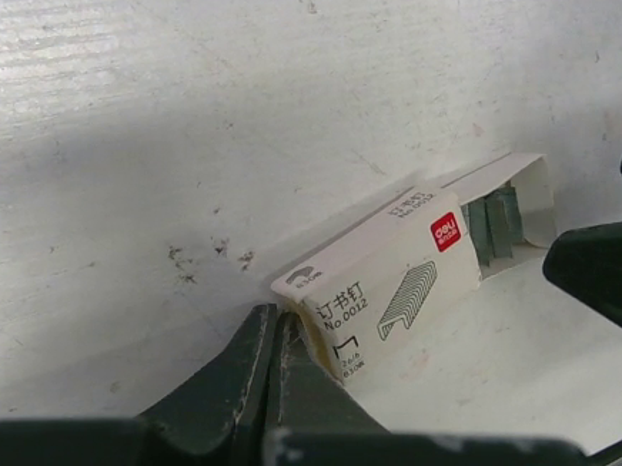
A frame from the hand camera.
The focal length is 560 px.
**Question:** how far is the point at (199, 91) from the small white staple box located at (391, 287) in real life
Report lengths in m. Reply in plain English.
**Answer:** The segment joining the small white staple box located at (391, 287) and the point at (199, 91) has a length of 0.067 metres.

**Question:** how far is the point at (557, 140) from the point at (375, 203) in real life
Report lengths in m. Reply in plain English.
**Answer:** The segment joining the point at (375, 203) and the point at (557, 140) has a length of 0.068 metres.

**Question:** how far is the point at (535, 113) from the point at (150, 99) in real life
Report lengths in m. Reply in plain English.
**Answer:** The segment joining the point at (150, 99) and the point at (535, 113) has a length of 0.116 metres.

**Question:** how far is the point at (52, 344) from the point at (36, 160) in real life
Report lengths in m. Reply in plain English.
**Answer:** The segment joining the point at (36, 160) and the point at (52, 344) has a length of 0.043 metres.

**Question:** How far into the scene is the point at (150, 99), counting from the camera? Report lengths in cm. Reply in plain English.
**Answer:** Seen from the camera, the point at (150, 99) lies at a depth of 13.0 centimetres.

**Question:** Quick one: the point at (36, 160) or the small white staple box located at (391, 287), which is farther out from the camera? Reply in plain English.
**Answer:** Comparing the small white staple box located at (391, 287) with the point at (36, 160), the object at greater depth is the small white staple box located at (391, 287).

